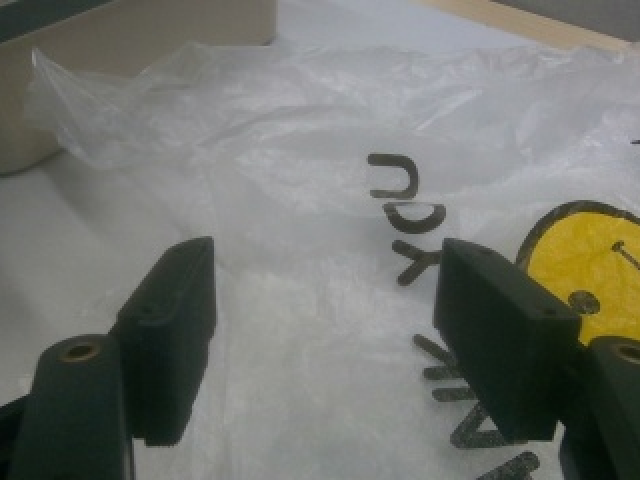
Prompt: Work out how far the bin at (x=115, y=51) is from the camera's viewpoint. In centimetres, please. Reply in plain English.
Response: Depth: 24.4 centimeters.

Prompt: From this vantage point, how far off is the bag at (x=305, y=201) (centimetres)? Reply in plain English.
Response: The camera is 23.3 centimeters from the bag at (x=305, y=201).

Prompt: How much distance separates the camera from pixel (x=177, y=309) (centimetres)? Reply in plain English.
Response: About 7.1 centimeters from the camera.

Prompt: Please estimate how far the bin at (x=115, y=51) lies from the bag at (x=305, y=201). In centimetres, please. Reply in plain English.
Response: approx 14.3 centimeters

